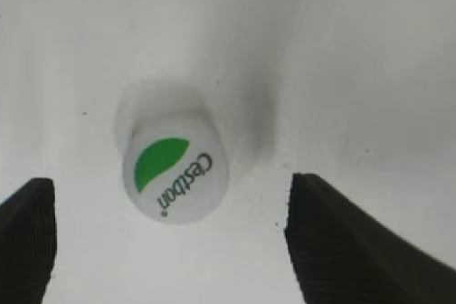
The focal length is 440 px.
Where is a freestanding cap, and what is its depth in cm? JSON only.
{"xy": [175, 174], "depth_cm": 12.2}
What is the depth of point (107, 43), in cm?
12.6
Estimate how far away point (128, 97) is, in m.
0.130
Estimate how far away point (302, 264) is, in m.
0.110
